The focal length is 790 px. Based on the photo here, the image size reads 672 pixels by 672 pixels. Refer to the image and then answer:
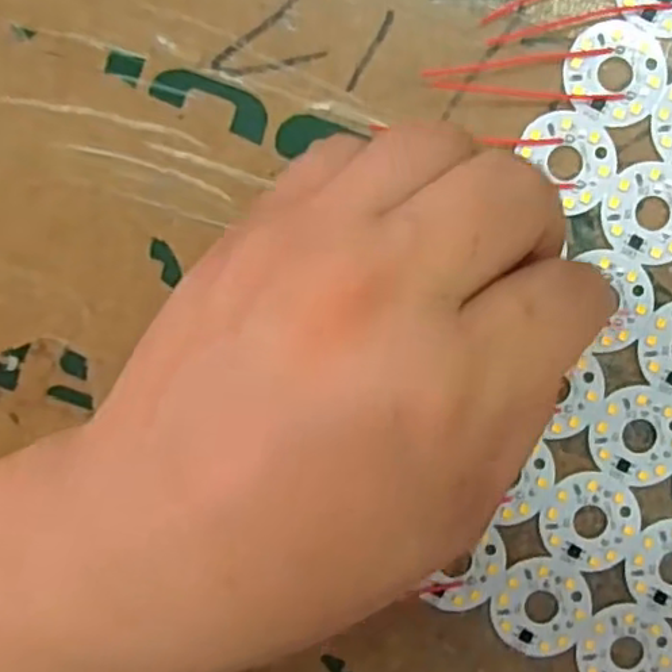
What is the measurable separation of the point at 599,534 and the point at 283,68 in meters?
0.172

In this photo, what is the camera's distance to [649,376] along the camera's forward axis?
230 mm

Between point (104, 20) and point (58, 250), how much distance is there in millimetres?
69

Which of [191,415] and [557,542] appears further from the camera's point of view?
[557,542]

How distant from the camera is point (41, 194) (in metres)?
0.255

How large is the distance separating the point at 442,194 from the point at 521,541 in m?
0.131

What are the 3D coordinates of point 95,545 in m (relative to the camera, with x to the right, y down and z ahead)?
(-0.043, 0.039, 0.167)

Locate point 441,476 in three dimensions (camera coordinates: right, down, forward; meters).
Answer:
(0.020, 0.025, 0.147)

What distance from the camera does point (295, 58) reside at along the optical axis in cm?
23.8

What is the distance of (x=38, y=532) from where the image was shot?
170 millimetres

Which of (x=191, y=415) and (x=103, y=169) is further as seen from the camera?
(x=103, y=169)

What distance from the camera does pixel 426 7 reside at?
229 mm

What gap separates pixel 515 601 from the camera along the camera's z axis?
0.809 ft

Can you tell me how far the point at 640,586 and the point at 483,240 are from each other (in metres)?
0.145

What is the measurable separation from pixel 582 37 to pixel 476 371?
0.132 m

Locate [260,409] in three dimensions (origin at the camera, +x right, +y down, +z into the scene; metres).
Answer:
(-0.012, 0.013, 0.150)

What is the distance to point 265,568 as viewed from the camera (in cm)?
15.4

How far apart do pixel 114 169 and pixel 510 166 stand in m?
0.135

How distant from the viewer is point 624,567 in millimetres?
239

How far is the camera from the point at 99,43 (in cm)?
24.7
